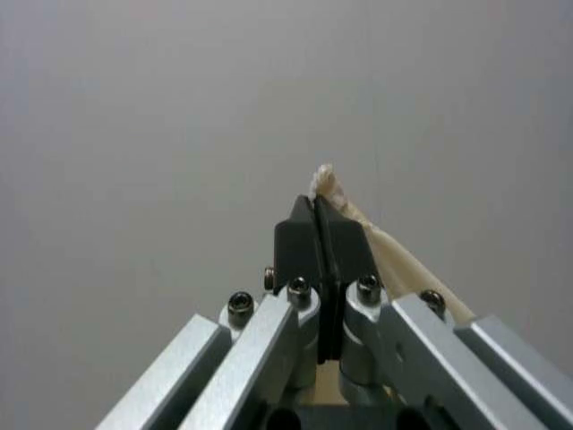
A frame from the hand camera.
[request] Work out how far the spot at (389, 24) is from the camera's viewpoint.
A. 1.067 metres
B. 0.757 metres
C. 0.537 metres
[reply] B.
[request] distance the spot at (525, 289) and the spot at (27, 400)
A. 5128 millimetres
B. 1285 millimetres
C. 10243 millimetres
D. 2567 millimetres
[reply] B.
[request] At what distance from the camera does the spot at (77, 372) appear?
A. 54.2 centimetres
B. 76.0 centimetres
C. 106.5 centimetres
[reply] B.
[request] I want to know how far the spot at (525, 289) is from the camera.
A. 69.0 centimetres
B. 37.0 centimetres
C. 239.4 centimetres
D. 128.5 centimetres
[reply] A.
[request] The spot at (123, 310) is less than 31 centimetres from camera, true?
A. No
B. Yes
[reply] A.
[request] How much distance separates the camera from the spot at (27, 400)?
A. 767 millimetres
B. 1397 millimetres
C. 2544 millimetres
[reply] A.
